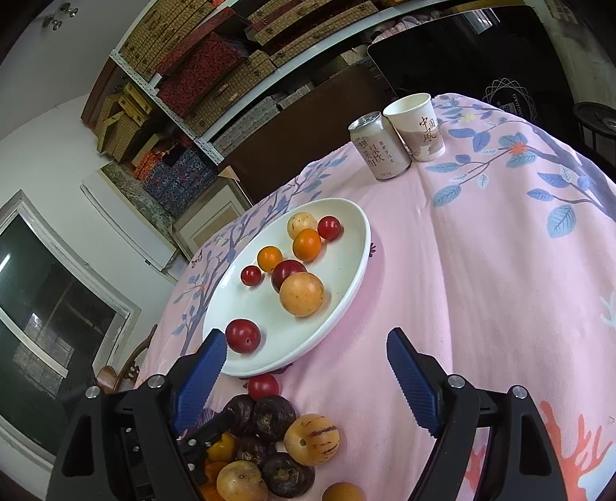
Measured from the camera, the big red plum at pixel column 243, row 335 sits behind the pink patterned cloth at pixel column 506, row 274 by 105 millimetres.
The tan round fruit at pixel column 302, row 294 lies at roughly 224 millimetres from the camera.
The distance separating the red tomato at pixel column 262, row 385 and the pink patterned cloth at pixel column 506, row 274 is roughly 222 millimetres.
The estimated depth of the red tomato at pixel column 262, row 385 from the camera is 196 millimetres.
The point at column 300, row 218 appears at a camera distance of 336 millimetres.
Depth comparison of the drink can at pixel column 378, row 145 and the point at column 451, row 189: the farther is the drink can at pixel column 378, row 145.
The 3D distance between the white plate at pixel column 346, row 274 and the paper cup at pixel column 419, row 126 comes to 212 millimetres.
